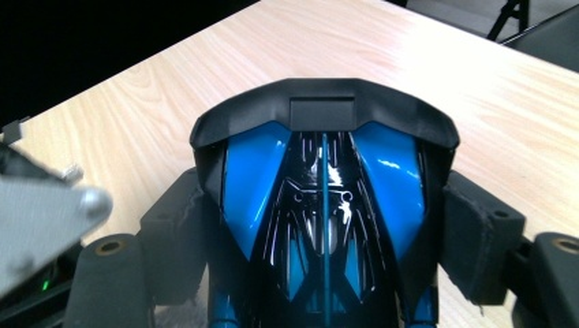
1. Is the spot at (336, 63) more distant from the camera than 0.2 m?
yes
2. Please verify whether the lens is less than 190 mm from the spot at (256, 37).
no
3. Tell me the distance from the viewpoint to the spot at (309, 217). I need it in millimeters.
approximately 72 mm
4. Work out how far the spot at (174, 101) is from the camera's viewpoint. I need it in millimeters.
approximately 382 mm
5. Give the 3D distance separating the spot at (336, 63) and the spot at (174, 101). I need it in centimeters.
approximately 21.3 cm
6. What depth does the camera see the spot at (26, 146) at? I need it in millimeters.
approximately 381 mm
